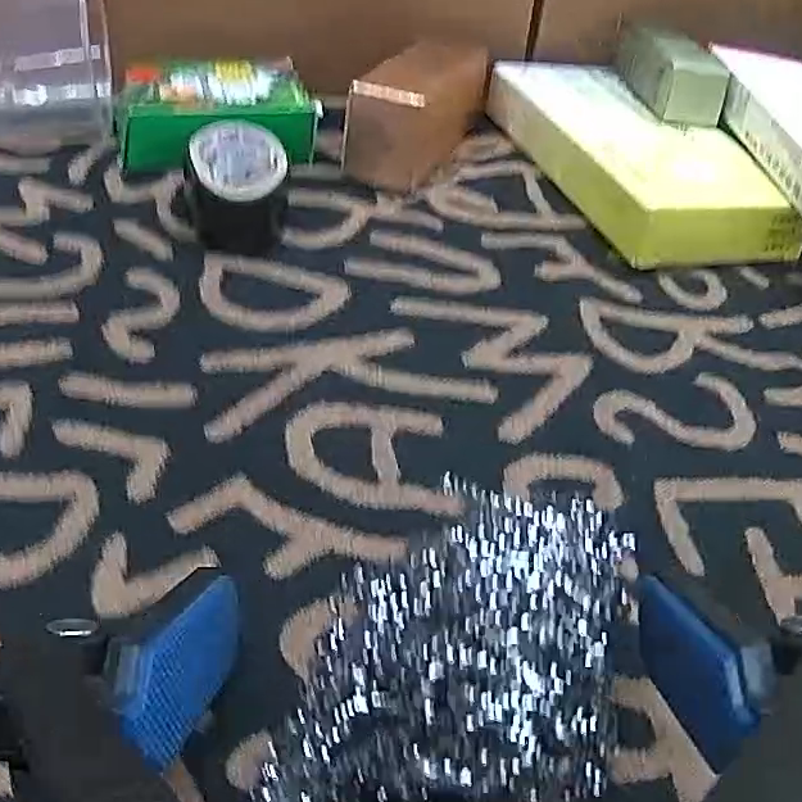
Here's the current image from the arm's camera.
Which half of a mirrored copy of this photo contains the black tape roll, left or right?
Right.

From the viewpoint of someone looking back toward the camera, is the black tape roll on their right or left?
Right.

